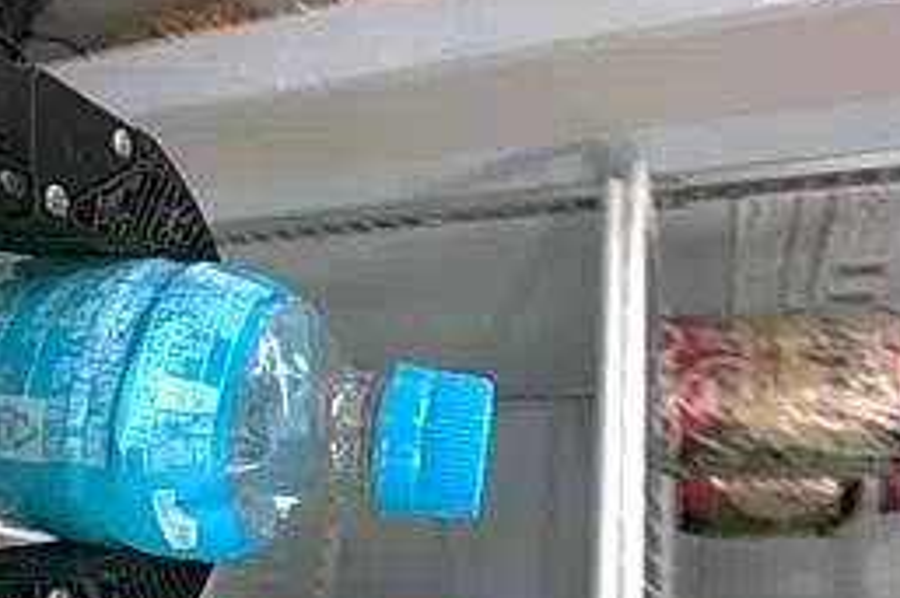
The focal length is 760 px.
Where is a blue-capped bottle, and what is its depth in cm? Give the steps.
Location: (117, 403)
Edge pixels: (142, 546), (174, 264)
Span in the image = sqrt((174 - 142)^2 + (546 - 264)^2) = 284 px
Physical span: about 5.4 cm
Depth = focal length * physical span / span in the image = 760 * 5.4 / 284 = 14.5 cm
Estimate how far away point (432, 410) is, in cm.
16.0
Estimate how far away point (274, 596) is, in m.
0.58
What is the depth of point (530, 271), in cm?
40.9
